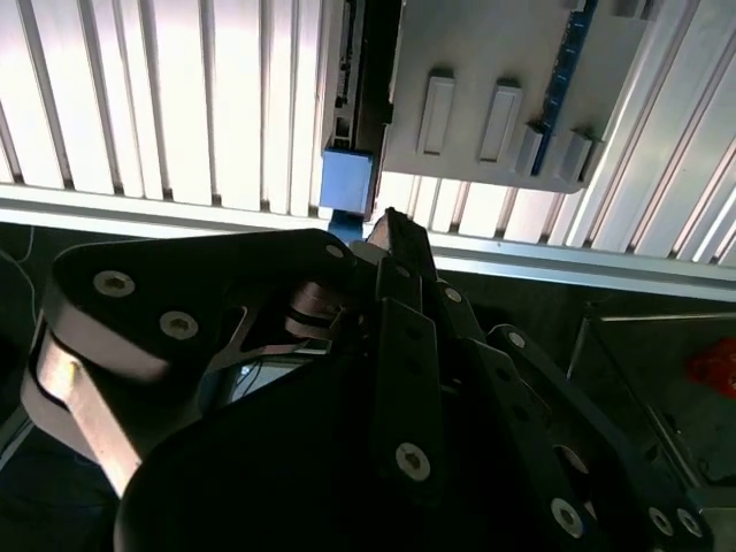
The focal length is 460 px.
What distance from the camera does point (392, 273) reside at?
12.2cm

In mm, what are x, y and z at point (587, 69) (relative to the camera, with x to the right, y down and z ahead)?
(150, -138, 307)

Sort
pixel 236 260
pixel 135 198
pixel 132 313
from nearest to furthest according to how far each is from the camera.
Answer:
pixel 132 313 < pixel 236 260 < pixel 135 198

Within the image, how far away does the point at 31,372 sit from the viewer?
86 millimetres

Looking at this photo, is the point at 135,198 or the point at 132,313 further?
the point at 135,198

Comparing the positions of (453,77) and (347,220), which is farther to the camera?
(453,77)

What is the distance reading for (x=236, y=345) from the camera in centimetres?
10.3

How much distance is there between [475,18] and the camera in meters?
0.292

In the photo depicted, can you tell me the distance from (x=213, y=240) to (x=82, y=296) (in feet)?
0.103

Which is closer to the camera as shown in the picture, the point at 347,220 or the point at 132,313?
the point at 132,313

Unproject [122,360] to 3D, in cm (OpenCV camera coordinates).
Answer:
(-3.9, 1.4, 7.2)

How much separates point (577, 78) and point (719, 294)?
0.863 feet

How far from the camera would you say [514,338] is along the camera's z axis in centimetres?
12.3

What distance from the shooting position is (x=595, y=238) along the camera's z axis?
1.273 feet

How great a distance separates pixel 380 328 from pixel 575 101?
0.978ft

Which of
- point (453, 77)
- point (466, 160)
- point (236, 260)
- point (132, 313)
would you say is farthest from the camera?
point (466, 160)

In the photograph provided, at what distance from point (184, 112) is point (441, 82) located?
0.188 metres

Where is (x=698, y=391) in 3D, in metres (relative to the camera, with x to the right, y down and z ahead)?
(1.133, 0.407, 1.537)

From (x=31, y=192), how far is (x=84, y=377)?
1.260ft

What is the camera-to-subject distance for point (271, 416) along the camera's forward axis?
72 mm

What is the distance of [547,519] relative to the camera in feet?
0.216

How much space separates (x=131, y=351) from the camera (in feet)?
0.231

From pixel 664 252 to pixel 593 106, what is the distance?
159mm
